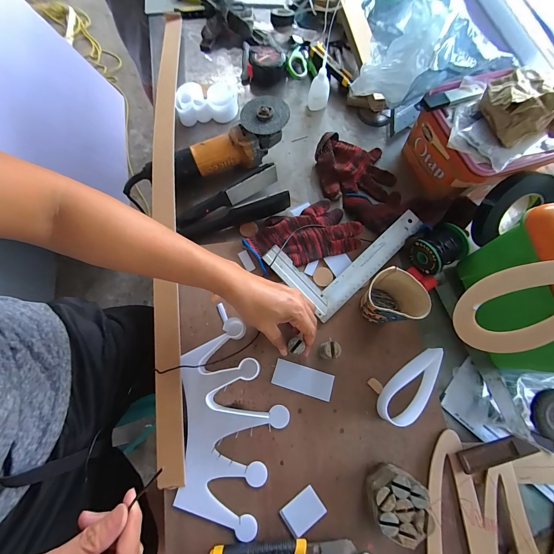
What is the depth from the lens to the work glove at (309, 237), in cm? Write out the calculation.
Opposite edges: (255, 259), (360, 223)
True size across the view ~ 19.8 cm
Apparent size = sqrt((360 - 255)**2 + (259 - 223)**2) = 111 px
Focal length ~ 280 px
Distance = focal length * true size / apparent size = 280 * 19.8 / 111 = 49.9 cm
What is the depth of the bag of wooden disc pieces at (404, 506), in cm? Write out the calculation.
Opposite edges: (400, 467), (400, 545)
True size across the view ~ 10.4 cm
Apparent size = 545 - 467 = 78 px
Distance = focal length * true size / apparent size = 280 * 10.4 / 78 = 37.3 cm
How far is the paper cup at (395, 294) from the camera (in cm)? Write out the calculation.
Opposite edges: (360, 301), (431, 302)
True size across the view ~ 11.0 cm
Apparent size = sqrt((431 - 360)**2 + (302 - 301)**2) = 71 px
Distance = focal length * true size / apparent size = 280 * 11.0 / 71 = 43.4 cm
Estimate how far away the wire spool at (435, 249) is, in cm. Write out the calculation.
Opposite edges: (412, 265), (467, 232)
True size across the view ~ 11.1 cm
Apparent size = sqrt((467 - 412)**2 + (265 - 232)**2) = 64 px
Distance = focal length * true size / apparent size = 280 * 11.1 / 64 = 48.6 cm
